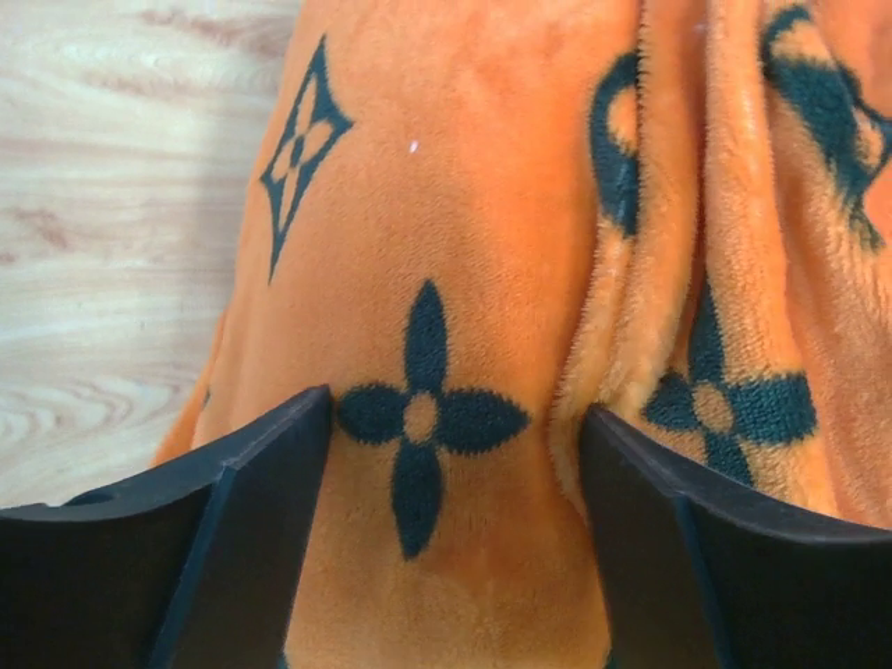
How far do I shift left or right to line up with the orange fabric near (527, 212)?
Right: 1.9 cm.
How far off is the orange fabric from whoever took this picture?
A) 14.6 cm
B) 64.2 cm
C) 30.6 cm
A)
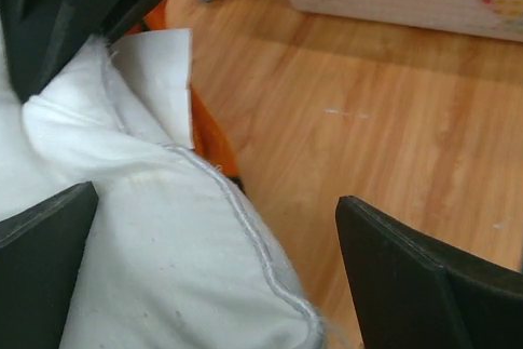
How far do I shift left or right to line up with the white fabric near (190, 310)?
Left: 0.6 cm.
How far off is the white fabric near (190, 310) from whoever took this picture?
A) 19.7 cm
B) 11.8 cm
B)
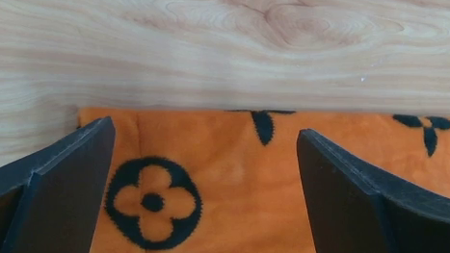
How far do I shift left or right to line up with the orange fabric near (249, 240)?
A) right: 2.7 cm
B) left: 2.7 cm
A)
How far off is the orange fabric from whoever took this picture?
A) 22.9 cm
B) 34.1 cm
A)
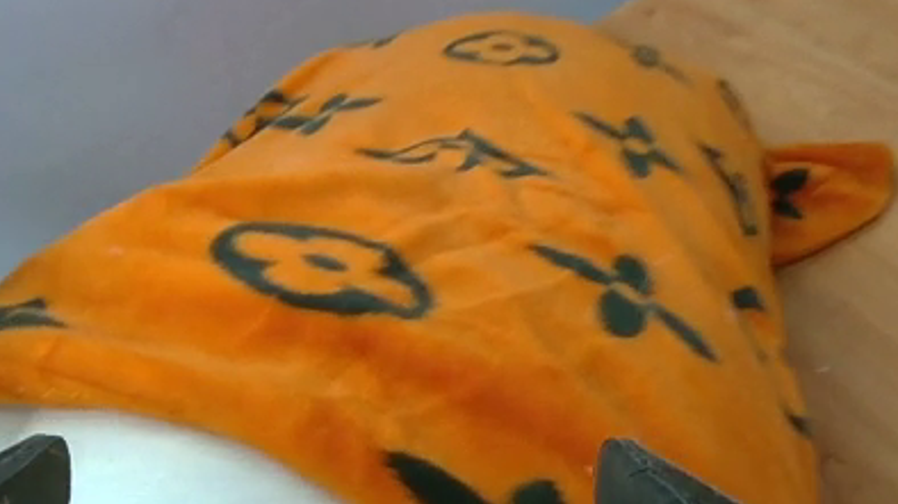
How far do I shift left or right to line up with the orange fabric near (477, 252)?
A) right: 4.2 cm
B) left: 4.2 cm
A)
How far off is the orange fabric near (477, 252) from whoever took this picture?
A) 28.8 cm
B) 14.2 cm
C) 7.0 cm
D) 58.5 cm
A)
